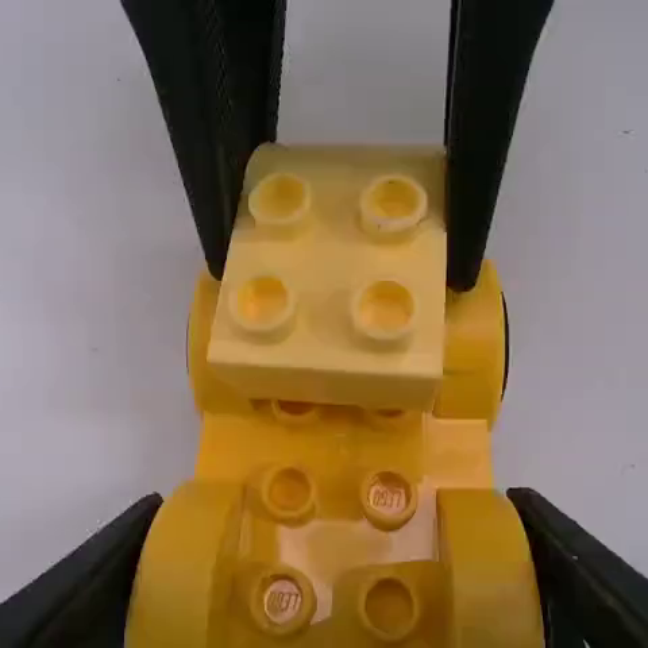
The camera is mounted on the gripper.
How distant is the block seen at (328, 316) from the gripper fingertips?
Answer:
about 4.1 centimeters
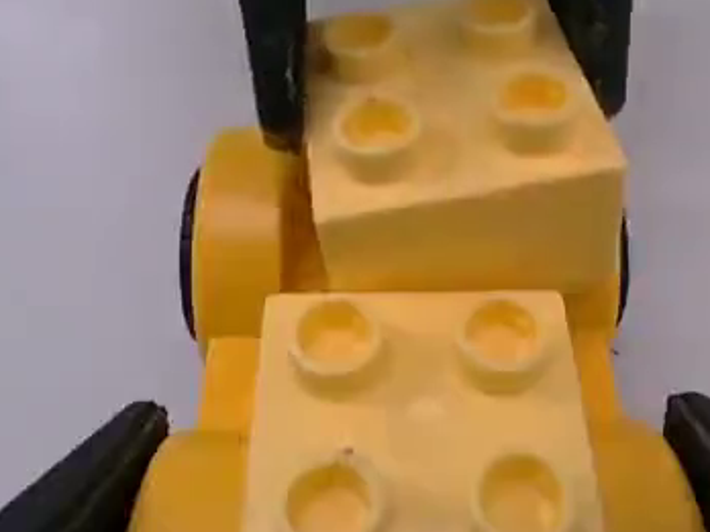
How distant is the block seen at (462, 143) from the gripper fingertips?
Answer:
about 3.7 centimeters
